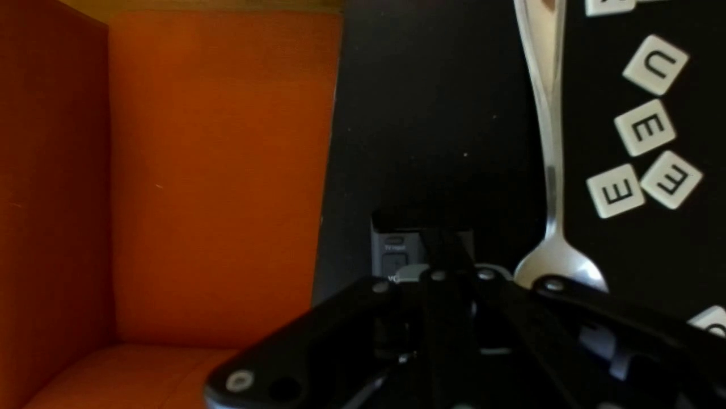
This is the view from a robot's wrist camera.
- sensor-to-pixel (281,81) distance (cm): 62.9
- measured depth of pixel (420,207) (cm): 19.3
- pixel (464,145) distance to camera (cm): 18.9
